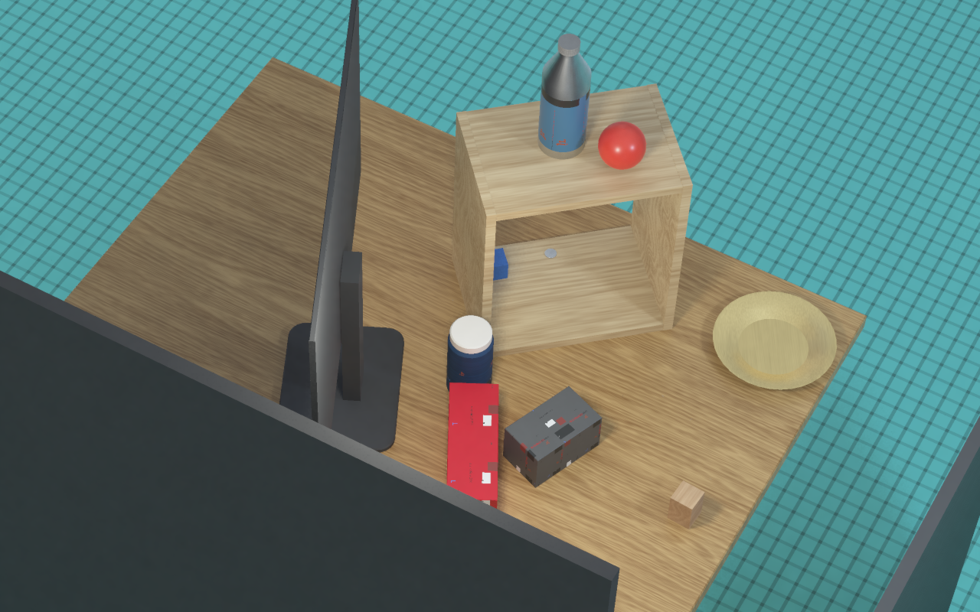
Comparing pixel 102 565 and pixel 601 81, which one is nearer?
pixel 102 565

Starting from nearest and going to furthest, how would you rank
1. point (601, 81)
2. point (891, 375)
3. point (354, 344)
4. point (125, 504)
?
point (125, 504) → point (354, 344) → point (891, 375) → point (601, 81)

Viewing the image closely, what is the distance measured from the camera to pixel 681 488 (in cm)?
350.5

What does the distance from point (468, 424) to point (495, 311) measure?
0.255 metres

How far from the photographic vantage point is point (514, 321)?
146.60 inches

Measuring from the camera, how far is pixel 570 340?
370.9 cm

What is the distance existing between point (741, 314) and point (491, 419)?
1.474 ft

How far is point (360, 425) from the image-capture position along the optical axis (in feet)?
11.823

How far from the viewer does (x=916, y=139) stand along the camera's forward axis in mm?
4886

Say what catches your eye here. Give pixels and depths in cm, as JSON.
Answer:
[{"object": "bottle", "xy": [564, 101], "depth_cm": 341.7}, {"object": "ball", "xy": [622, 145], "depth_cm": 345.1}]

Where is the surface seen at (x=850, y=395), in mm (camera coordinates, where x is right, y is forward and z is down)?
(642, 4499, 160)

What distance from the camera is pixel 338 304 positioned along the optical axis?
3426mm

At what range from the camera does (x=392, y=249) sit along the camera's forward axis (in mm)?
3820

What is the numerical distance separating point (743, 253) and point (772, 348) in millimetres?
989

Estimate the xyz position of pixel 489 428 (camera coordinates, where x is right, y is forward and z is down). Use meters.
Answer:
(-0.001, 3.532, 0.172)

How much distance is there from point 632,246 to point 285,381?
57.3 cm

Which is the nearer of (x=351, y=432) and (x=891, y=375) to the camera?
(x=351, y=432)

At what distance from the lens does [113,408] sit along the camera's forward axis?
3123mm
